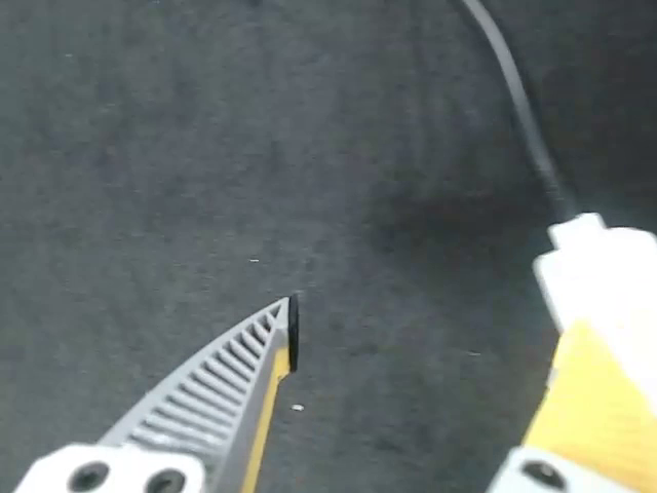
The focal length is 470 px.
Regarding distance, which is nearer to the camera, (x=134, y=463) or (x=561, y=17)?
(x=134, y=463)

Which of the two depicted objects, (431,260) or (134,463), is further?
(431,260)

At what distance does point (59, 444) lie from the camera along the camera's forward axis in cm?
18.7

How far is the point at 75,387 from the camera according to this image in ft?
0.59

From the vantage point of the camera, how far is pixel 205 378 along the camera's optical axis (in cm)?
9.5

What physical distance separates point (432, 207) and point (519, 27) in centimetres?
5.6

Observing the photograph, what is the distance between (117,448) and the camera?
7.7 cm

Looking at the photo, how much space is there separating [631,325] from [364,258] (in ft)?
0.24

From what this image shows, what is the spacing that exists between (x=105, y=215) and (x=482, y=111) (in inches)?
5.19

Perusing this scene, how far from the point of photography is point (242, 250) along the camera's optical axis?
15.9 centimetres

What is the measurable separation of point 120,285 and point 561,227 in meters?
0.15

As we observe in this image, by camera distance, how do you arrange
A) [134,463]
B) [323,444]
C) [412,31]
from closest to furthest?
[134,463] → [412,31] → [323,444]

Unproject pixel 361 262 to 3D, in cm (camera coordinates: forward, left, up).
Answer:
(15.1, -1.4, -0.7)

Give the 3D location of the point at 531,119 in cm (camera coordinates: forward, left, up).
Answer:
(13.6, -6.2, 3.5)

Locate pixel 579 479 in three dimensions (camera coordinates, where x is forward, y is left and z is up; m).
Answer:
(0.067, -0.038, -0.034)

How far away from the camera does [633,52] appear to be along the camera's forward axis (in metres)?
0.13

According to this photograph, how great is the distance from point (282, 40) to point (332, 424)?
0.419 feet

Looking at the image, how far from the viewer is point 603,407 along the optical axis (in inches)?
3.26

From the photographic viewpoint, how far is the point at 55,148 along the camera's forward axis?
169 millimetres

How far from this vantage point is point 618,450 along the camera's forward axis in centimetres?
7.4

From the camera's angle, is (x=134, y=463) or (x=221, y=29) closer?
(x=134, y=463)

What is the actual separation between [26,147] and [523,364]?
187 mm

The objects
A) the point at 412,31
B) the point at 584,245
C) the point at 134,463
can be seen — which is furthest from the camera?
the point at 412,31
